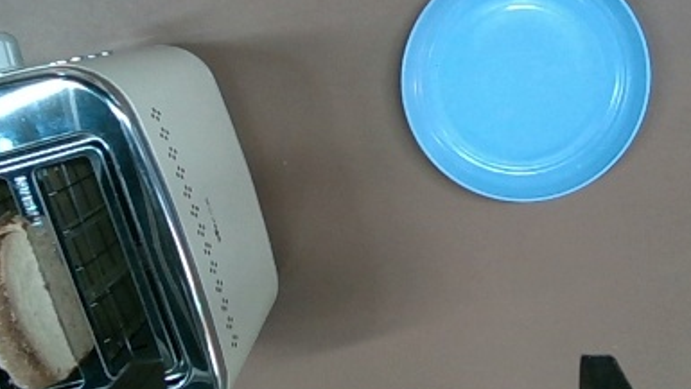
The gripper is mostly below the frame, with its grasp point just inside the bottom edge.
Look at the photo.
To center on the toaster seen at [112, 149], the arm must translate left.
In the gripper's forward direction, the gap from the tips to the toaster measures 24.1 cm.
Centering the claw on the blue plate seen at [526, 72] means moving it 9.5 cm to the right and 5.5 cm up.
